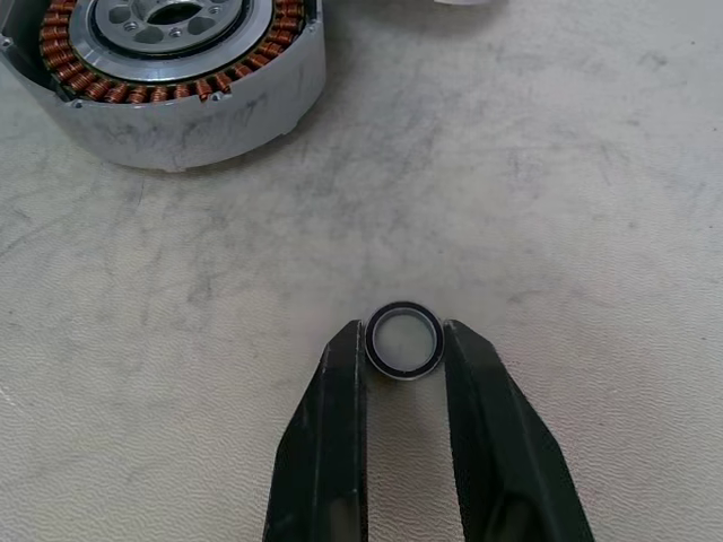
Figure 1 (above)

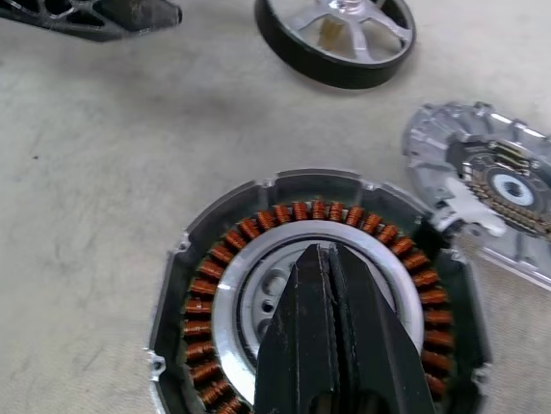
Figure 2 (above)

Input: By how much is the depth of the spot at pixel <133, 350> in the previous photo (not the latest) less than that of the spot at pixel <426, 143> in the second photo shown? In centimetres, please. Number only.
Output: 3.6
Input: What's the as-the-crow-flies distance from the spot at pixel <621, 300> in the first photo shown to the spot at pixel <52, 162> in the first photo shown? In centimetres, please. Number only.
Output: 16.8
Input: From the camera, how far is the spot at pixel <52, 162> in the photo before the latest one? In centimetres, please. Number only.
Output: 13.5
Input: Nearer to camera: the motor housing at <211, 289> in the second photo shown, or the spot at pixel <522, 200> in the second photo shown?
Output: motor housing at <211, 289> in the second photo shown
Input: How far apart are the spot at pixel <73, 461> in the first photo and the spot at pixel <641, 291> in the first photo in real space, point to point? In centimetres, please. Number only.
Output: 14.3
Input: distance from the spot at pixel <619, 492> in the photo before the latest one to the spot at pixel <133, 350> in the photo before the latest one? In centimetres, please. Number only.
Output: 11.5
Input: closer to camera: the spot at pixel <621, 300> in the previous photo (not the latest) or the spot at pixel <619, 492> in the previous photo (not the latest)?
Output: spot at pixel <619, 492> in the previous photo (not the latest)
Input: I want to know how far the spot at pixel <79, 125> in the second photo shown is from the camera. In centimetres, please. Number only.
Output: 18.1
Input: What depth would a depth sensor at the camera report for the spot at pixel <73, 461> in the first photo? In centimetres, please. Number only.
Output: 9.6
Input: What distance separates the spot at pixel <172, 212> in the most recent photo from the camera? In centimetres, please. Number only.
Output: 15.4
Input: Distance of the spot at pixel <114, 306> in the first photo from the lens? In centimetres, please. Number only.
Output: 11.3
